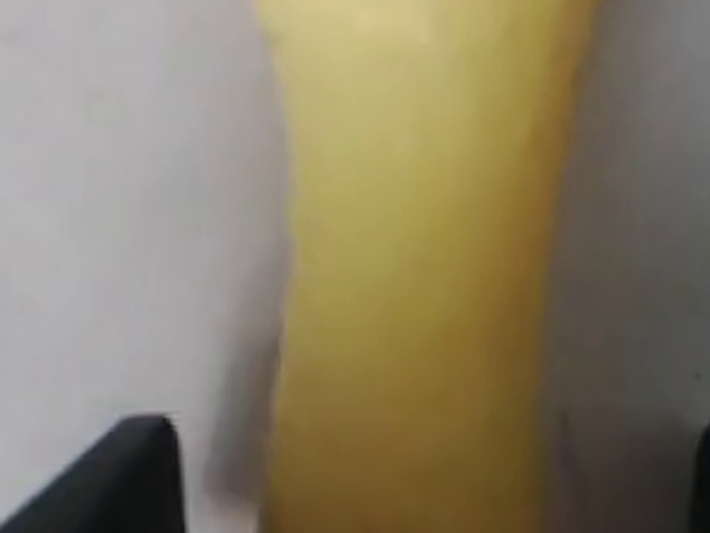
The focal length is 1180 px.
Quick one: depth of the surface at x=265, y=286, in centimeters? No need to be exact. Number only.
14
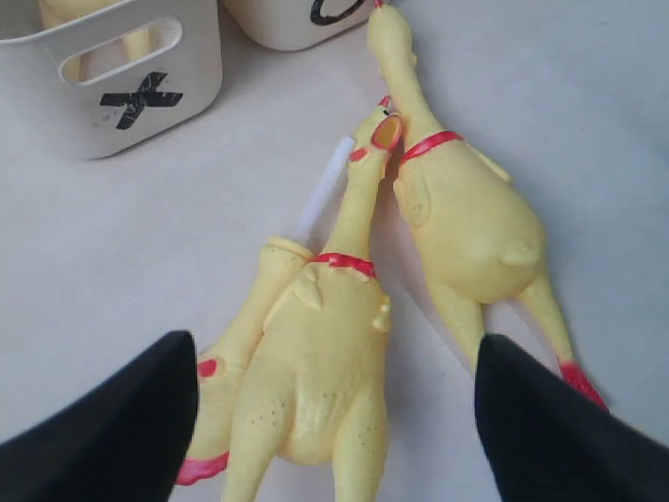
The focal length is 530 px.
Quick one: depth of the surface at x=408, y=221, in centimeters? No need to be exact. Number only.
39
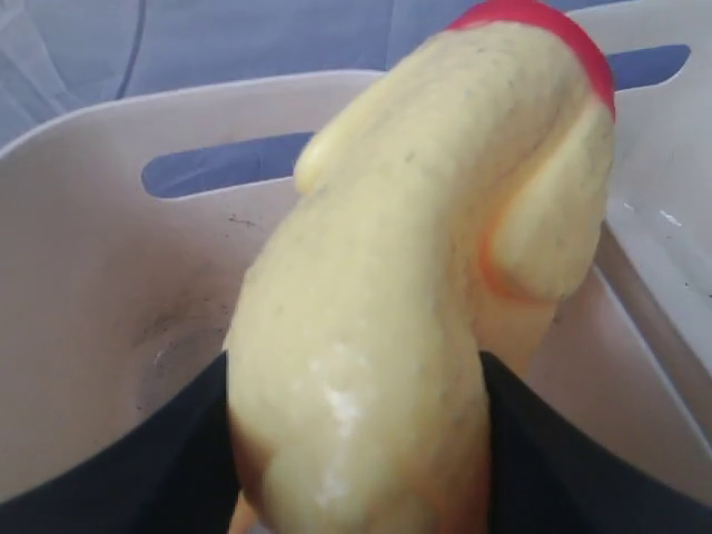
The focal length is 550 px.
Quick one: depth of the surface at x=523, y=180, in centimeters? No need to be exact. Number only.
11
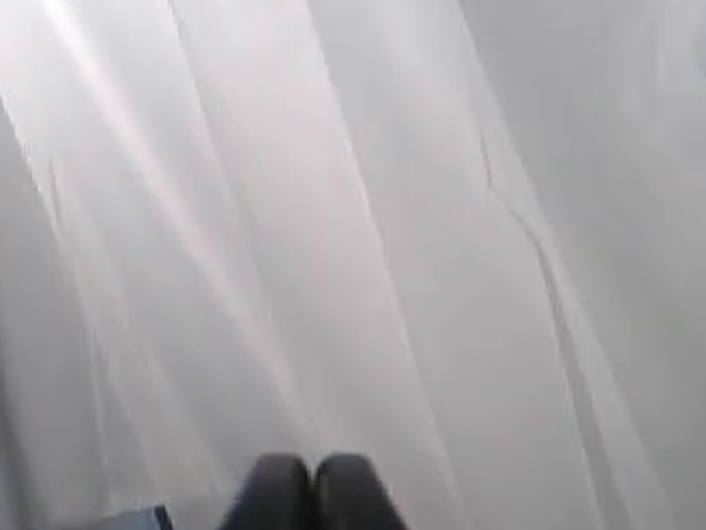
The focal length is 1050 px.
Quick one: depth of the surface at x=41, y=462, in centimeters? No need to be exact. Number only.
97
